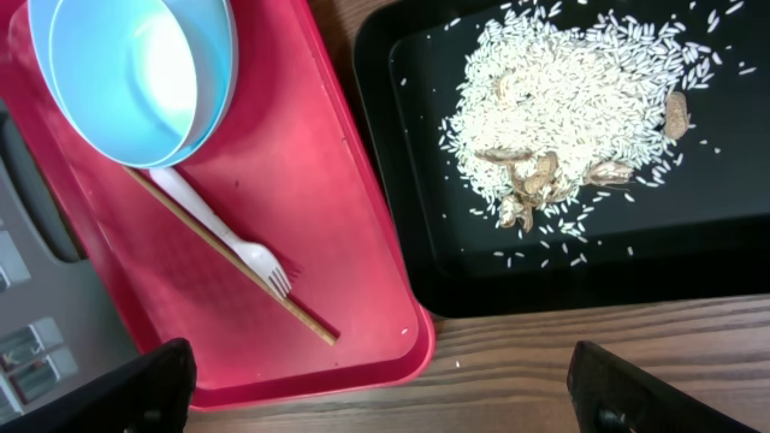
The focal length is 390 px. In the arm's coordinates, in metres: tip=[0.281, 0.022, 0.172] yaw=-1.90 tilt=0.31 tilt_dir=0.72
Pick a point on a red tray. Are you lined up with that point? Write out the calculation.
Red tray: pixel (279, 172)
Where the gripper would land: (454, 197)
Error right in the image ≈ -0.132 m
Error up in the image ≈ 0.010 m
Image right, in the arm's axes = (cos(yaw), sin(yaw)) = (cos(-1.90), sin(-1.90)) = (-0.323, -0.946)
Image up, in the arm's axes = (-sin(yaw), cos(yaw)) = (0.946, -0.323)
Move = error right × image right + error up × image up = -0.132 × (-0.323, -0.946) + 0.010 × (0.946, -0.323) = (0.052, 0.122) m
New position = tip + move = (0.281, 0.022) + (0.052, 0.122) = (0.333, 0.144) m
Distance to move = √(0.052² + 0.122²) = 0.133 m
Lined up (within 0.02 m)? 0.133 ≥ 0.02, so no
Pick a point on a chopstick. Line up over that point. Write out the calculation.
Chopstick: pixel (159, 194)
Where the gripper would land: (454, 197)
Error right in the image ≈ -0.248 m
Error up in the image ≈ -0.014 m
Image right, in the arm's axes = (cos(yaw), sin(yaw)) = (cos(-1.90), sin(-1.90)) = (-0.323, -0.946)
Image up, in the arm's axes = (-sin(yaw), cos(yaw)) = (0.946, -0.323)
Move = error right × image right + error up × image up = -0.248 × (-0.323, -0.946) + (-0.014) × (0.946, -0.323) = (0.067, 0.239) m
New position = tip + move = (0.281, 0.022) + (0.067, 0.239) = (0.348, 0.261) m
Distance to move = √(0.067² + 0.239²) = 0.248 m
Lined up already (within 0.02 m)? 0.248 ≥ 0.02, so no
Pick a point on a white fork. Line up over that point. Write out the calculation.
White fork: pixel (255, 254)
Where the gripper would land: (454, 197)
Error right in the image ≈ -0.157 m
Error up in the image ≈ -0.058 m
Image right, in the arm's axes = (cos(yaw), sin(yaw)) = (cos(-1.90), sin(-1.90)) = (-0.323, -0.946)
Image up, in the arm's axes = (-sin(yaw), cos(yaw)) = (0.946, -0.323)
Move = error right × image right + error up × image up = -0.157 × (-0.323, -0.946) + (-0.058) × (0.946, -0.323) = (-0.004, 0.167) m
New position = tip + move = (0.281, 0.022) + (-0.004, 0.167) = (0.277, 0.189) m
Distance to move = √((-0.004)² + 0.167²) = 0.167 m
Lined up already (within 0.02 m)? 0.167 ≥ 0.02, so no
